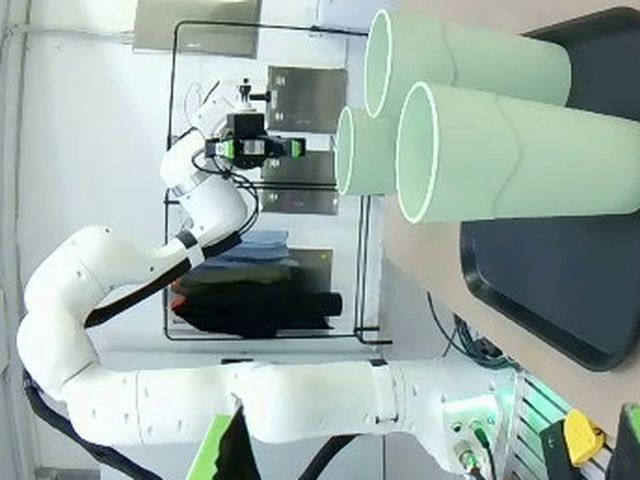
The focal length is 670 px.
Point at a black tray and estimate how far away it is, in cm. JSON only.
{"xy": [568, 276], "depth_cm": 54.0}
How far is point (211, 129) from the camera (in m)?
1.017
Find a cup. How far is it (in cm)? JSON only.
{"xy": [410, 47], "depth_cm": 48.3}
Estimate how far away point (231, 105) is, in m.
1.014
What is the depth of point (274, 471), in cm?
442.2
